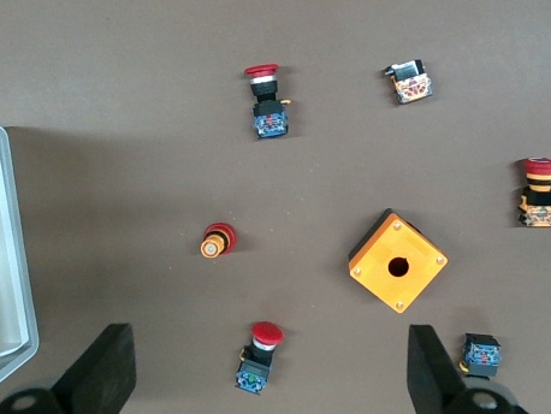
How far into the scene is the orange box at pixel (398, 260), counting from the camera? 19.2 inches
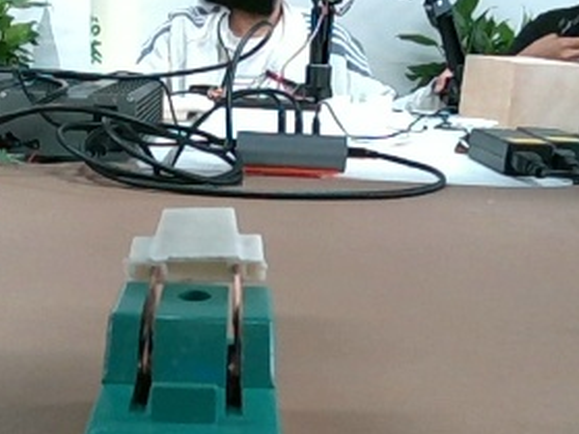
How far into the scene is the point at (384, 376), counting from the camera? 11.2 inches
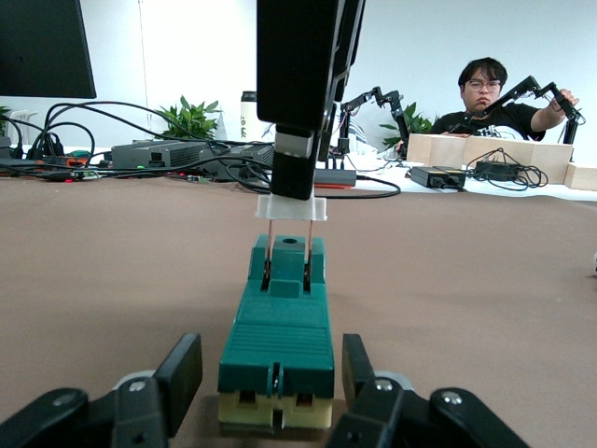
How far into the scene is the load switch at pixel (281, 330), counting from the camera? 6.0 inches
